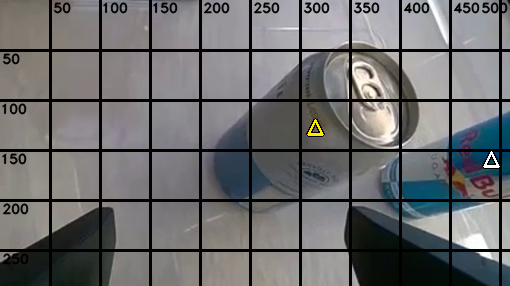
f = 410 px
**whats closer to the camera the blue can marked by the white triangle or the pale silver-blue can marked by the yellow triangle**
the pale silver-blue can

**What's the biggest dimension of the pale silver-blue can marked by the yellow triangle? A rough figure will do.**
5 in

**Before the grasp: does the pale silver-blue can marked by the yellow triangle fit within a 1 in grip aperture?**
no

